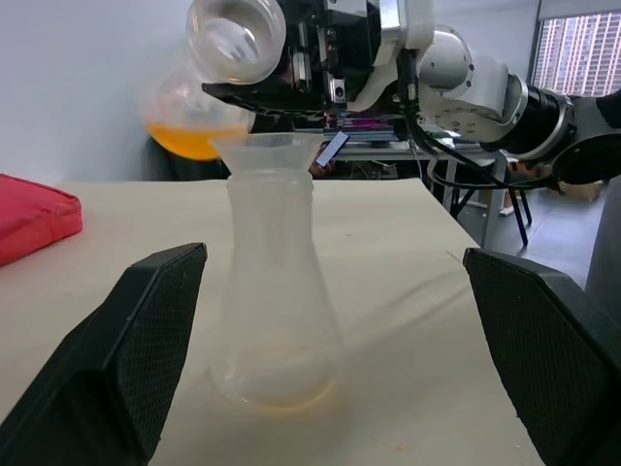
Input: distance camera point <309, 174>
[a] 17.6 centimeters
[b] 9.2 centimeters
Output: a
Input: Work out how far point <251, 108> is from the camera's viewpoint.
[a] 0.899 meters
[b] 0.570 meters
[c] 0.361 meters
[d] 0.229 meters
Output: d
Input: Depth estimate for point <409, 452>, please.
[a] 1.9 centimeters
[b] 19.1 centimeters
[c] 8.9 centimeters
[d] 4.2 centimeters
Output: b
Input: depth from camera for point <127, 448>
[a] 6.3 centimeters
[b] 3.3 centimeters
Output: a
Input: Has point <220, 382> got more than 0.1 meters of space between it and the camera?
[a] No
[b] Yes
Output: b
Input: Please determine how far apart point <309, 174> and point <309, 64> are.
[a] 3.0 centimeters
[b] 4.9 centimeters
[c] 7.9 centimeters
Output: c
